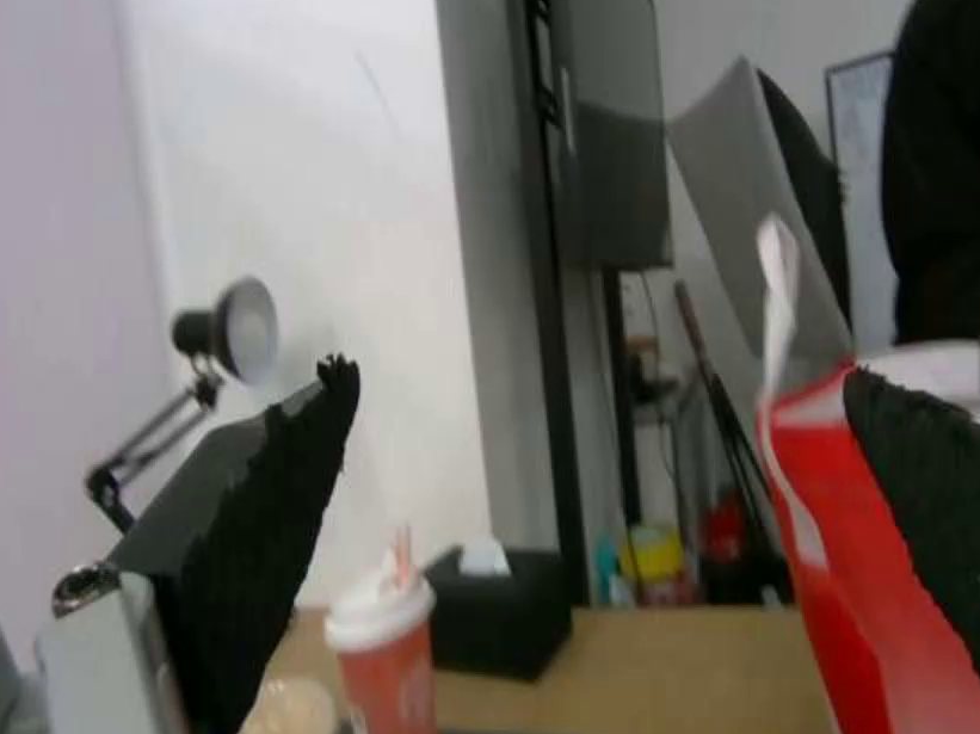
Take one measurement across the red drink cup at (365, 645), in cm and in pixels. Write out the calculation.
Real span ≈ 8.2 cm
Edges: (329, 646), (430, 644)
Span in the image = sqrt((430 - 329)^2 + (646 - 644)^2) = 101 px
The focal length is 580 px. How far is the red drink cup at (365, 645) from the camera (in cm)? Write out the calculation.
Distance = focal length * real span / span in the image = 580 * 8.2 / 101 = 47.1 cm
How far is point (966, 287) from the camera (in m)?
1.012
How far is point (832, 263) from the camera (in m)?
1.770
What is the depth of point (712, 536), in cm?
287.0
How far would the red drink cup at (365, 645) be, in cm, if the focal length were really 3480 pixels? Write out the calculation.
Distance = focal length * real span / span in the image = 3480 * 8.2 / 101 = 282.5 cm
